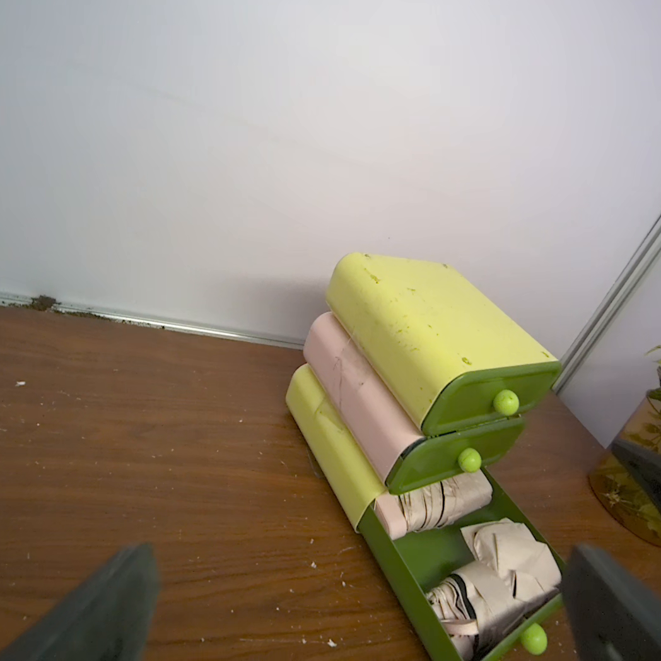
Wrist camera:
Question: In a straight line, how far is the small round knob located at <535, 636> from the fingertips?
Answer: 402 mm

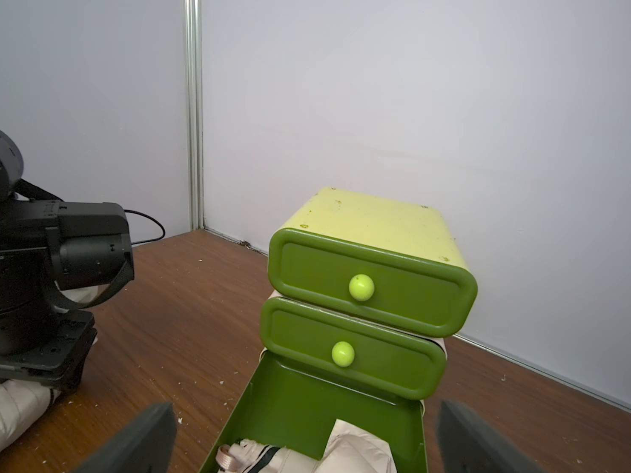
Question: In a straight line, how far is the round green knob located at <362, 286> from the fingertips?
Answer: 190 mm

